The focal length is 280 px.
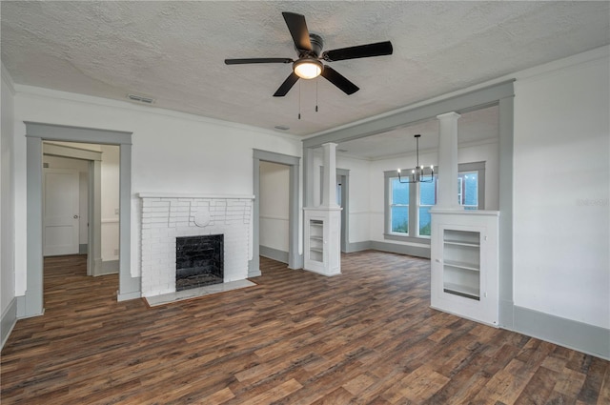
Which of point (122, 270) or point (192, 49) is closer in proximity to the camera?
point (192, 49)

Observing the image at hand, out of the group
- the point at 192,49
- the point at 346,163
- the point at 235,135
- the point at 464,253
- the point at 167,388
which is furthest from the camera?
the point at 346,163

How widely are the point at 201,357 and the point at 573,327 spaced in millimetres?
3675

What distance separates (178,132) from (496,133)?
5.98m

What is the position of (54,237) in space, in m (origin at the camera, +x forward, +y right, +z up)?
(7.24, -6.44, -0.91)

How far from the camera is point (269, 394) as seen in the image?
6.94ft

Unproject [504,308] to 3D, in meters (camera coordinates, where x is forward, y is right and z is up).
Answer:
(3.25, 2.31, -1.22)

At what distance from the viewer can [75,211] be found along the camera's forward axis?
752cm

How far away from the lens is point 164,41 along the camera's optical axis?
8.47ft

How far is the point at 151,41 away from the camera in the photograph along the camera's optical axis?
8.47ft

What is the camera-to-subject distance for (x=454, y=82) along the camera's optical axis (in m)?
3.43

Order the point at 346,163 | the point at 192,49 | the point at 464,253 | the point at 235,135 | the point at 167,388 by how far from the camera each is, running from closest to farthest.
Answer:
the point at 167,388 → the point at 192,49 → the point at 464,253 → the point at 235,135 → the point at 346,163

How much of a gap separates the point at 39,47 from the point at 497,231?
16.9ft

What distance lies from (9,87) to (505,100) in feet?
18.8

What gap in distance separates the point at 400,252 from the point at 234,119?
5.67 meters

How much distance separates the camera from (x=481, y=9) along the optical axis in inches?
85.0

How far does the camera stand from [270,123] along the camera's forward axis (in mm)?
5191

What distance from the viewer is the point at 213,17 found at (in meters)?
2.26

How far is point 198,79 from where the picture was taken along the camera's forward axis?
11.1 ft

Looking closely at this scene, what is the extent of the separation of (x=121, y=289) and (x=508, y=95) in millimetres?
5663

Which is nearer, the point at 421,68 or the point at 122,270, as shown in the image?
the point at 421,68

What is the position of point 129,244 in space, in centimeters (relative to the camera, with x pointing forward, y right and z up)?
(419, -262, -63)

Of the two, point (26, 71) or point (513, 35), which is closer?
point (513, 35)
